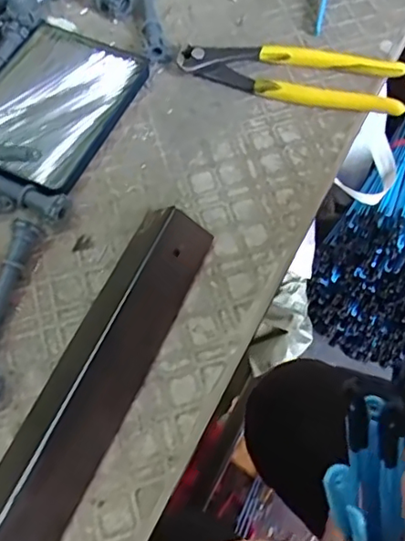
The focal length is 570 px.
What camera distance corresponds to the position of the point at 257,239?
365mm

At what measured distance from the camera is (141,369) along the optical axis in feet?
1.08

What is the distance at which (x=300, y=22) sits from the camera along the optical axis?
17.48 inches

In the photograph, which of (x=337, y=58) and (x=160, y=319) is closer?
(x=160, y=319)

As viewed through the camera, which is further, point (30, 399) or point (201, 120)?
point (201, 120)

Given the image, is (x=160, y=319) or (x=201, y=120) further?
(x=201, y=120)

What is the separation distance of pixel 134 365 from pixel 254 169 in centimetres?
15.6

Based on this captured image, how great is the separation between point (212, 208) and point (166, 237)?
0.153 ft

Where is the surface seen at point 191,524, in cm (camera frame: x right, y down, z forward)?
(-0.9, 21.5, 50.2)

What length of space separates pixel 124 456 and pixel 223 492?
2.452 ft

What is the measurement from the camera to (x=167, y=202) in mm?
381

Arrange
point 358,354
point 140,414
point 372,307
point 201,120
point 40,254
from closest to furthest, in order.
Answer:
point 140,414 < point 40,254 < point 201,120 < point 372,307 < point 358,354

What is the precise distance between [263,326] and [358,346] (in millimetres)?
231

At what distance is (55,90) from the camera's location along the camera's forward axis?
0.43m

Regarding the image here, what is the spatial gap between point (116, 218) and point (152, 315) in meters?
0.08

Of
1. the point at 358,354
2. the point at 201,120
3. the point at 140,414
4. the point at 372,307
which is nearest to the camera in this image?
the point at 140,414

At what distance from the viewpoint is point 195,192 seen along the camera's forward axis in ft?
1.26

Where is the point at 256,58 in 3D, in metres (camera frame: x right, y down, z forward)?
(0.041, -0.159, 0.421)

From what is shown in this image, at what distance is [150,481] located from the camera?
31.0 cm

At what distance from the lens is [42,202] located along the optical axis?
366mm

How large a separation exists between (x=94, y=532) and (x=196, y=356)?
0.10 m

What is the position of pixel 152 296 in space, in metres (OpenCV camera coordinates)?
(-0.029, 0.015, 0.339)

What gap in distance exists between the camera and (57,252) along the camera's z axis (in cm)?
36.7
